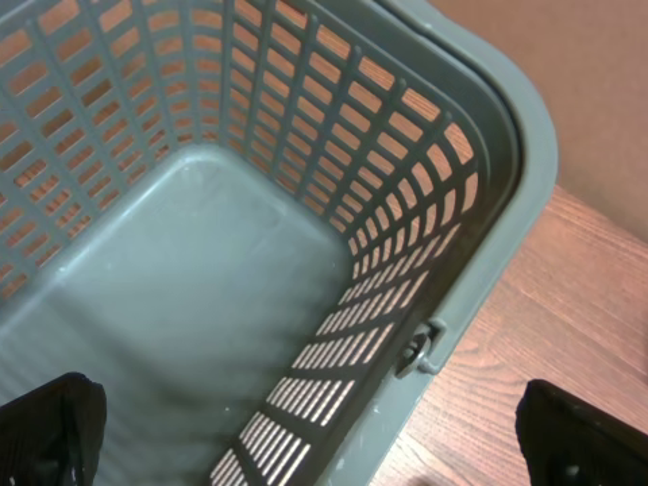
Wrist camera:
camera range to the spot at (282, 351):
424 mm
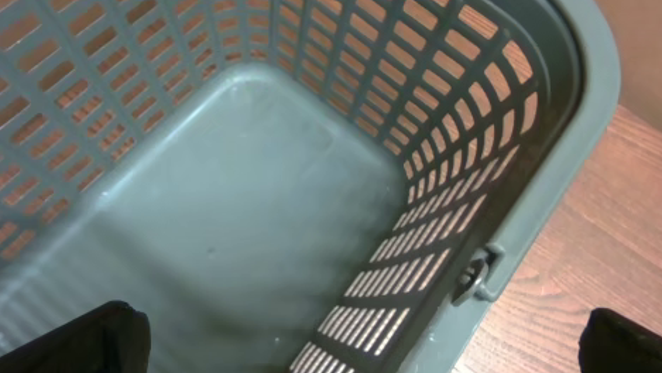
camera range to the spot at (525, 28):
240 mm
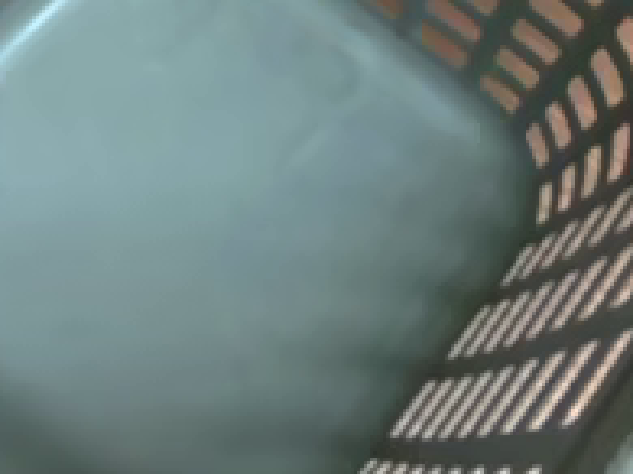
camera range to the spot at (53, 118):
456 mm
